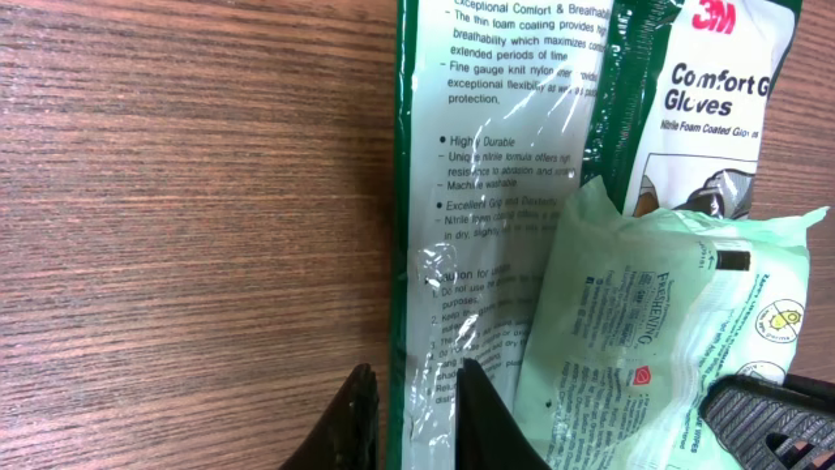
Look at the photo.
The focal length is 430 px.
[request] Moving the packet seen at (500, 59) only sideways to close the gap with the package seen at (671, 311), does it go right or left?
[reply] right
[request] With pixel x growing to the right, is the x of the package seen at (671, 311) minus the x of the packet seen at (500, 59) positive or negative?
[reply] positive
